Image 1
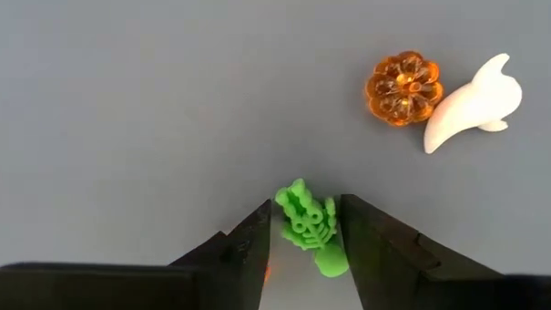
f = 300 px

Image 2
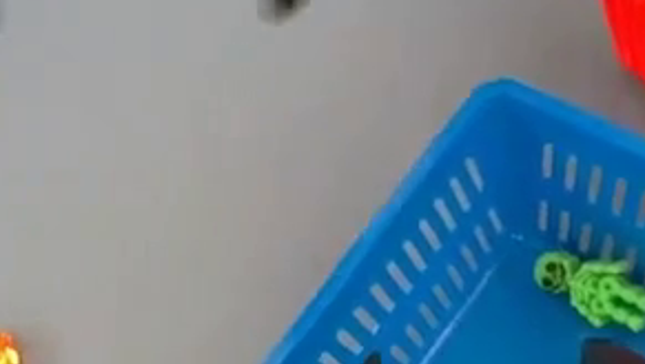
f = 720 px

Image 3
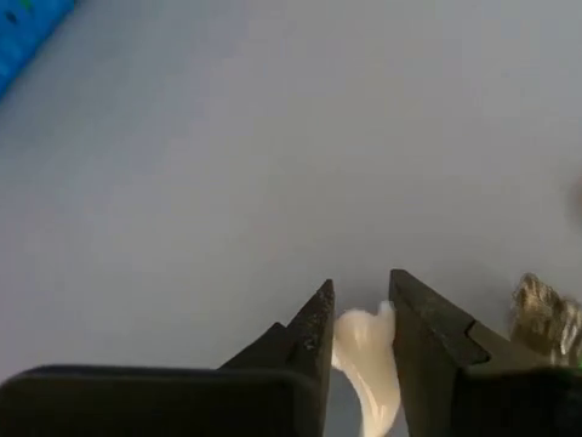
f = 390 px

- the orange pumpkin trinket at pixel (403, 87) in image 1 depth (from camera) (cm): 9.5
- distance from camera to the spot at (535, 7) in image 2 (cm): 26.3
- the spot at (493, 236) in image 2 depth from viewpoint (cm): 20.9
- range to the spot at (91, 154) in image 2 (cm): 29.5
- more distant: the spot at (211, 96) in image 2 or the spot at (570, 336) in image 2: spot at (211, 96) in image 2
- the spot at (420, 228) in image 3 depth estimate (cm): 11.9
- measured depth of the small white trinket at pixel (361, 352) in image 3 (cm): 10.2
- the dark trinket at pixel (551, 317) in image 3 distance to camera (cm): 9.4
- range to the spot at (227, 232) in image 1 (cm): 11.4
